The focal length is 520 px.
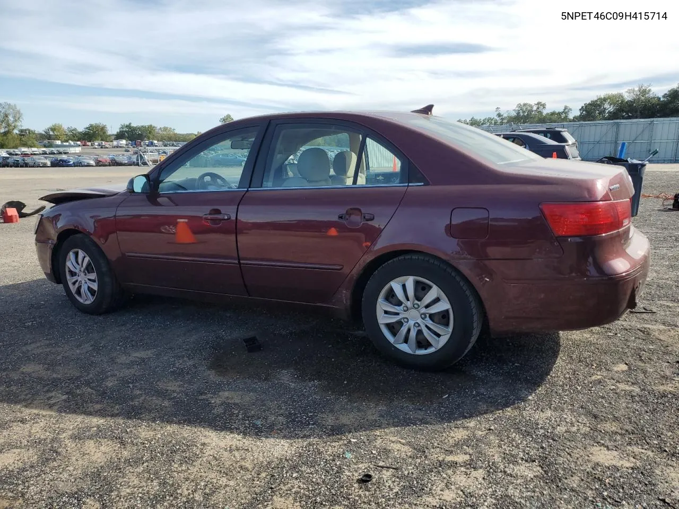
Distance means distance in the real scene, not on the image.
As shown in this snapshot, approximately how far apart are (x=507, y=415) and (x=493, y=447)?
0.33 meters

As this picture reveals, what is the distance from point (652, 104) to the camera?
2157 inches

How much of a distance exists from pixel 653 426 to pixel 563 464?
2.09 feet

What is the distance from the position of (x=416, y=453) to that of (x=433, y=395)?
0.61 m

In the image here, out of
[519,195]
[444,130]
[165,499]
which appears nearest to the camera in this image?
[165,499]

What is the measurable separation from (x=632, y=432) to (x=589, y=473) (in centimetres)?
47

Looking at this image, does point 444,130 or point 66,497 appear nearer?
point 66,497

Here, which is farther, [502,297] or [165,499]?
[502,297]

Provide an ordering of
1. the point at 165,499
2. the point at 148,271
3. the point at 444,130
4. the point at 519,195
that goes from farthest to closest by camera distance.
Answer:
1. the point at 148,271
2. the point at 444,130
3. the point at 519,195
4. the point at 165,499

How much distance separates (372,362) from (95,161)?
6792 cm

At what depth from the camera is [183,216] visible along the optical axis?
4.08 metres

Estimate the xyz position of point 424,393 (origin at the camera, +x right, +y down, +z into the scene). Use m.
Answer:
(0.50, 0.82, 3.10)

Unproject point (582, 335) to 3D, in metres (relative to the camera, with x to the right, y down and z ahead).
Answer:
(1.79, 0.60, 3.86)

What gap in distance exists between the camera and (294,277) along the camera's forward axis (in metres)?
3.69

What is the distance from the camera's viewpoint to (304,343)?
12.9ft

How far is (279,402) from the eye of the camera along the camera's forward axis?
120 inches

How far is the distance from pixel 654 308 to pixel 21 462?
15.0 ft

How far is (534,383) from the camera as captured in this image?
3166 millimetres

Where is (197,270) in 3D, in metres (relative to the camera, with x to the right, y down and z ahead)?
(-1.11, 0.12, 4.10)

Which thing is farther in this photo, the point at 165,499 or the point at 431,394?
the point at 431,394

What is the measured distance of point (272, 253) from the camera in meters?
3.72

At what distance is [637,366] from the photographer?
10.9 ft

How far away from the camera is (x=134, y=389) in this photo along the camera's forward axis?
10.8 ft
